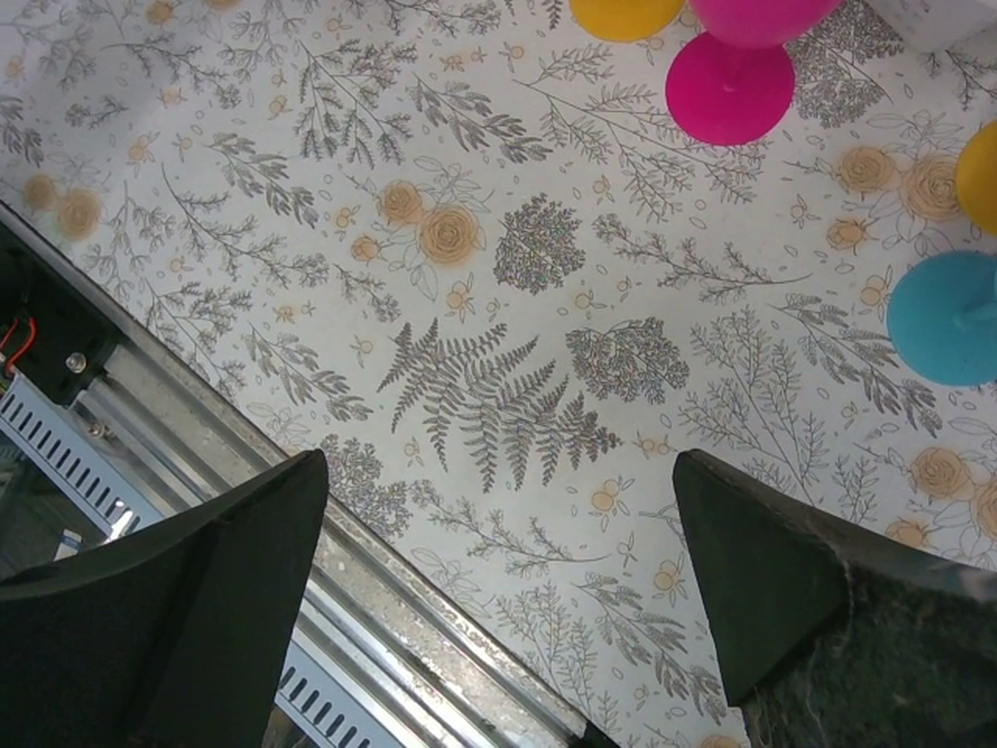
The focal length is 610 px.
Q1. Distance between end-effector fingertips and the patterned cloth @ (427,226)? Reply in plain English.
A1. About 28.1 cm from the patterned cloth.

